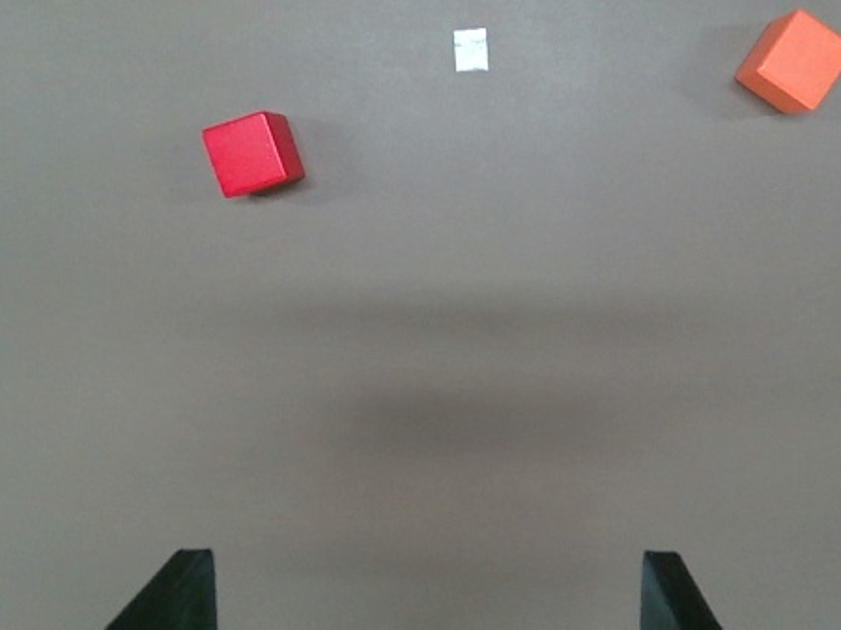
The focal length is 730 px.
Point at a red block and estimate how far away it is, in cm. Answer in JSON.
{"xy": [253, 150], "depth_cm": 50.5}
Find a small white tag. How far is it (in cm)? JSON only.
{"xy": [468, 42], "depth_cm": 53.6}
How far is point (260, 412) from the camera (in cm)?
59.4
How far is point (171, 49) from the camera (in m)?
0.540
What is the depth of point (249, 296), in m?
0.576
